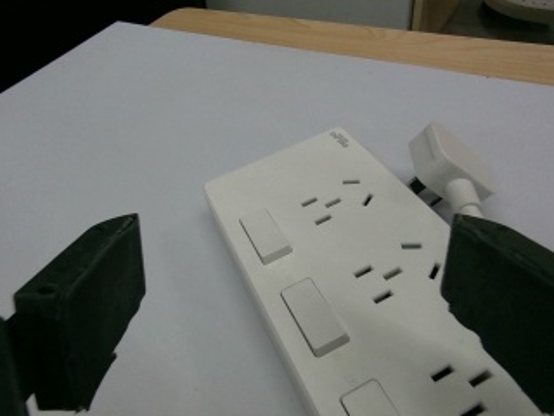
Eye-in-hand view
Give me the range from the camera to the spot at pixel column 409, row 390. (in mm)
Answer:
The depth is 120 mm.
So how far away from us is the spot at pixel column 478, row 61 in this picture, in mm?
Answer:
314 mm.
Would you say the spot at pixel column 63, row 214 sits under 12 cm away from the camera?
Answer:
No.
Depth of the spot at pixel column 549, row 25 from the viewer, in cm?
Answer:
Approximately 140.7 cm.
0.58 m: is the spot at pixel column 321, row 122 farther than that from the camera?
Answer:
No.
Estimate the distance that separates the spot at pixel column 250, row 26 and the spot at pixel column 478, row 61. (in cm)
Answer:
Looks like 23.8 cm.
